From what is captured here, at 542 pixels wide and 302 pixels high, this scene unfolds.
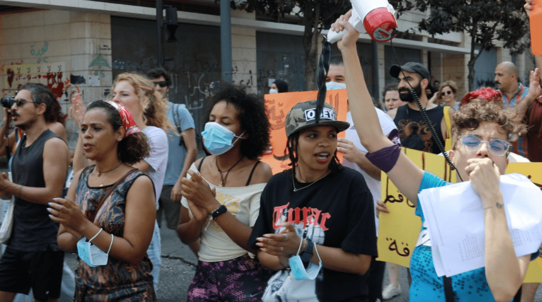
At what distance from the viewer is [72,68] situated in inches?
592

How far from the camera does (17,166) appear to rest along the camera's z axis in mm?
4055

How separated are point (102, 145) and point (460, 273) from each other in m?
1.94

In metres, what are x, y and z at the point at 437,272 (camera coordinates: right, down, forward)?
(0.55, 0.40, 1.85)

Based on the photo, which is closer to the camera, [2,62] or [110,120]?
[110,120]

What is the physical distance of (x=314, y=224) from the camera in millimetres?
2447

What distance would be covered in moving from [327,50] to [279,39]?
18.1 m

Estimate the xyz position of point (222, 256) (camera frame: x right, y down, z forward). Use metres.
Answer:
(-0.26, 0.56, 2.94)

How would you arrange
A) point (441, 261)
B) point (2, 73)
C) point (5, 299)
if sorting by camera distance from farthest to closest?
point (2, 73)
point (5, 299)
point (441, 261)

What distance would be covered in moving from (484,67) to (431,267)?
32.6 m

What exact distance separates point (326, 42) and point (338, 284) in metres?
1.05

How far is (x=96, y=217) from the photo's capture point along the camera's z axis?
2.81 metres

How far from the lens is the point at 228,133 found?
3193mm

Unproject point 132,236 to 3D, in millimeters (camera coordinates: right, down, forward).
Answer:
(-686, 425, 2748)

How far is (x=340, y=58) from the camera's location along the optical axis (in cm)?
401

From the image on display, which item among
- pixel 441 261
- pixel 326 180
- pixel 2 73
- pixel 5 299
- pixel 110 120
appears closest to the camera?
pixel 441 261

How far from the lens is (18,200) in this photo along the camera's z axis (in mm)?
3979

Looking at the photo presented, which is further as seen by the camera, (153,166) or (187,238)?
(153,166)

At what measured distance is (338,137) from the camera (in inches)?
146

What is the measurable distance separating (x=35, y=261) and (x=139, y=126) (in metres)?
1.23

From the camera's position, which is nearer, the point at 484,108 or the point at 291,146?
the point at 484,108

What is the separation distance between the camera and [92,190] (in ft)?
9.58

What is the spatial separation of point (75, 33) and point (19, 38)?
200 cm
